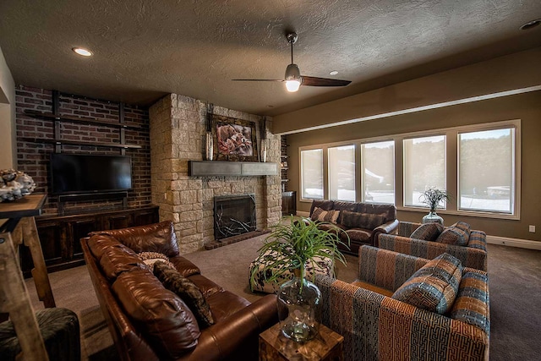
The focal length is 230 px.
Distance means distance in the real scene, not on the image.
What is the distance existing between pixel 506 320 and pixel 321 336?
217 centimetres

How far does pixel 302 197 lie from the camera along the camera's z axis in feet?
24.7

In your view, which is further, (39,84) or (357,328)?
(39,84)

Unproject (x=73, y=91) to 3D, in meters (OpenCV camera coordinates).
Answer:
(-3.10, -1.40, 3.68)

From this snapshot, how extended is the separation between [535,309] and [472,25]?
9.38 ft

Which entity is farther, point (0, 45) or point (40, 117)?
point (40, 117)

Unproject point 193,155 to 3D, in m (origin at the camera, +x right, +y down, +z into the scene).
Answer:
(-1.40, -0.45, 4.27)

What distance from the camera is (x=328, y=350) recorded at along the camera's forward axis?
1.18m

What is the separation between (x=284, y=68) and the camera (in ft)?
9.92

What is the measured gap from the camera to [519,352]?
181cm

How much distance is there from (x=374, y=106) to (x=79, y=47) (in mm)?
4058

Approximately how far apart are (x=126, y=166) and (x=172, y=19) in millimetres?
2975

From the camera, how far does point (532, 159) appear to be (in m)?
3.92

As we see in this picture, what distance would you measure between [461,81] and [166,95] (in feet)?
14.5

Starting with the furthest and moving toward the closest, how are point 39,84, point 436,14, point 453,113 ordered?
point 453,113 > point 39,84 > point 436,14

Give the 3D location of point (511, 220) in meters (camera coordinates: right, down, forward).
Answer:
(4.28, 0.70, 4.14)

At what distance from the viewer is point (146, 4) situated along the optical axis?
186 cm

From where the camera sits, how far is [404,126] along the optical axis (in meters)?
5.32

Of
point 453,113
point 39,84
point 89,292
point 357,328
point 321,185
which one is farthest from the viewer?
point 321,185

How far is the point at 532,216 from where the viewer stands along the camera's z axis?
396cm

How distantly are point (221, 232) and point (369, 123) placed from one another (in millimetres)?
4425

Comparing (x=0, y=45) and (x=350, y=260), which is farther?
(x=350, y=260)

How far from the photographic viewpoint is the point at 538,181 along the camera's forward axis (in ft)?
12.8
